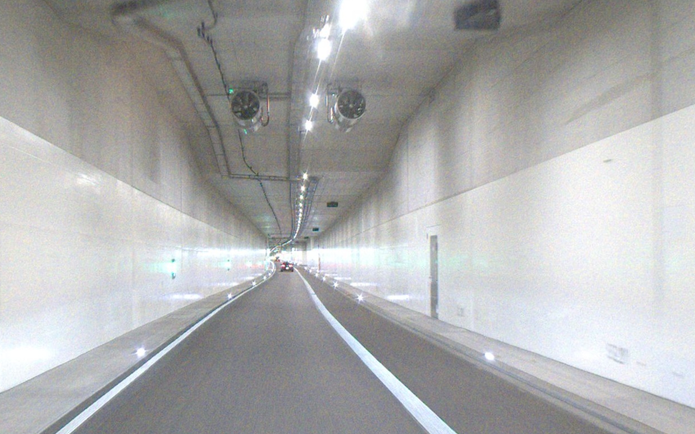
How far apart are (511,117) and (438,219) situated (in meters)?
8.19

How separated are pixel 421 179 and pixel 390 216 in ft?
26.9

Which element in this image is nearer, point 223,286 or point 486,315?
point 486,315

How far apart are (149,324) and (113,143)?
5644 millimetres

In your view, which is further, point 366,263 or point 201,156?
point 366,263

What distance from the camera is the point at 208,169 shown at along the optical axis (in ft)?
118

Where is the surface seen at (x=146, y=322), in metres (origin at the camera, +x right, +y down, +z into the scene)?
(-4.71, 2.35, 21.04)

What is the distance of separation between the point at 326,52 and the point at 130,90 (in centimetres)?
447

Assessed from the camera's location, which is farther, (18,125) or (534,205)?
(534,205)

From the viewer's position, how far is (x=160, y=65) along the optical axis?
69.7ft

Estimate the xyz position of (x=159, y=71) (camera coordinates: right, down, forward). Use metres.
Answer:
(-4.50, -3.31, 21.73)

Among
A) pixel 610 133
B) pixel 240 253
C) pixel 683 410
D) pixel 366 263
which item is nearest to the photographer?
pixel 683 410

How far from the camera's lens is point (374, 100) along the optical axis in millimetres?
27128

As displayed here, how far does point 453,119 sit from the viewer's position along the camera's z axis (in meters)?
22.5

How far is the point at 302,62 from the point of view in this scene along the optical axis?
823 inches

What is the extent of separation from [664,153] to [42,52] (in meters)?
8.06

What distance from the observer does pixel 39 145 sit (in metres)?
11.9

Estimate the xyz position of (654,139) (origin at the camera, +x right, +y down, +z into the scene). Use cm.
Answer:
(351, -84, 1076)

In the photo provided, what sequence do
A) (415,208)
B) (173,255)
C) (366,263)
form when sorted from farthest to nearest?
1. (366,263)
2. (415,208)
3. (173,255)

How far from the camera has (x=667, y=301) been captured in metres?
10.6

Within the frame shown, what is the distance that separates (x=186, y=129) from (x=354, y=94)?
9.62 metres

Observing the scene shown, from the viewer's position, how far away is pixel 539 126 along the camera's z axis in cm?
1523

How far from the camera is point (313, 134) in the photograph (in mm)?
32418
